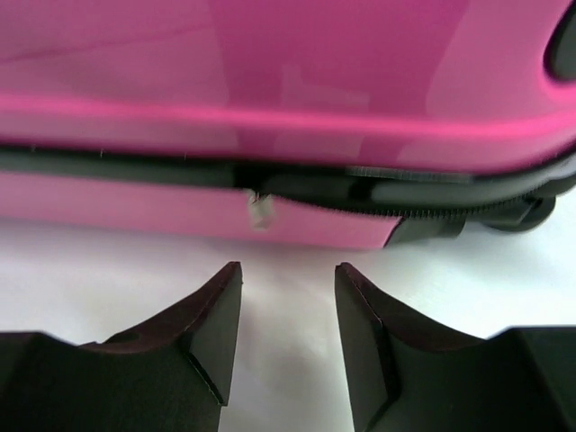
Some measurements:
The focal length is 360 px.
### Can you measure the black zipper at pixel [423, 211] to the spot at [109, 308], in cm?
18.8

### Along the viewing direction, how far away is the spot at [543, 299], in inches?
8.1

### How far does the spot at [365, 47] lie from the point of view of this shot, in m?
0.081

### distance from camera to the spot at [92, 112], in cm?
10.7

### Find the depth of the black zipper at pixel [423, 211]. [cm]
12.2

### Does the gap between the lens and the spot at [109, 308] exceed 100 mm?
yep

